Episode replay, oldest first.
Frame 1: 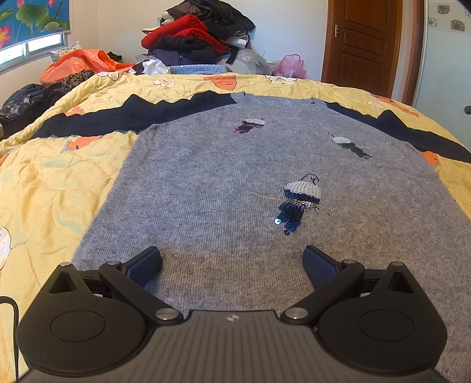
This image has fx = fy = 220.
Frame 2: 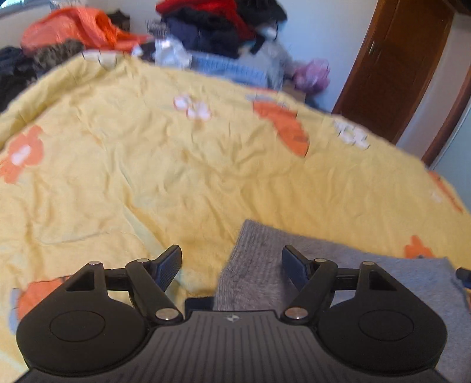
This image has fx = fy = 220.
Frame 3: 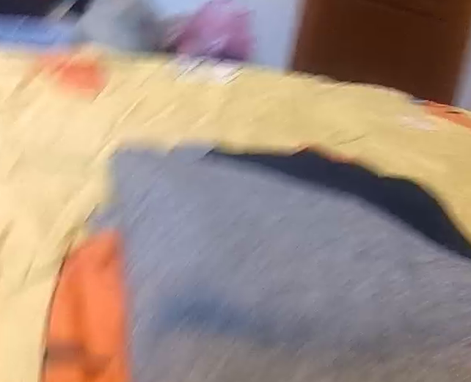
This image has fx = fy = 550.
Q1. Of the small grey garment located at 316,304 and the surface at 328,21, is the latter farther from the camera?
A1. yes

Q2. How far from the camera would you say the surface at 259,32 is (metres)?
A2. 2.423

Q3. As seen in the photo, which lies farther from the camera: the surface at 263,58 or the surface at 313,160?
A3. surface at 263,58

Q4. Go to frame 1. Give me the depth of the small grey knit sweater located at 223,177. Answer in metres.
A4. 0.204

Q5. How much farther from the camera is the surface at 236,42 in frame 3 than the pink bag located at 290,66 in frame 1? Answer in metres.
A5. 0.458

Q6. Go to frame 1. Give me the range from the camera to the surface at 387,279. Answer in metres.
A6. 0.069

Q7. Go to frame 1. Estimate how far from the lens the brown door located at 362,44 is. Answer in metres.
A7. 1.585

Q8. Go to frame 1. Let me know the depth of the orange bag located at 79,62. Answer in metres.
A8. 0.634

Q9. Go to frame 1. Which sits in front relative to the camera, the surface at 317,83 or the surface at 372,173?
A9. surface at 372,173

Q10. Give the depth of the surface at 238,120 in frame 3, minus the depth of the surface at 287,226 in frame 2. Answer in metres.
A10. 0.355

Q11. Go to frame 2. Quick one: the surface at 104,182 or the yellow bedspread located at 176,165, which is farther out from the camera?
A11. yellow bedspread located at 176,165

